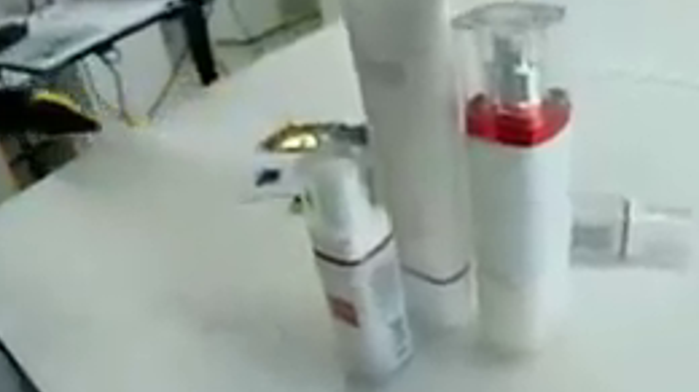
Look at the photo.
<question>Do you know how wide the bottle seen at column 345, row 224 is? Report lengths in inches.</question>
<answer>1.3 inches</answer>
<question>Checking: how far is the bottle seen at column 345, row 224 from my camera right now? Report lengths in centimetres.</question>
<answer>22.7 centimetres</answer>
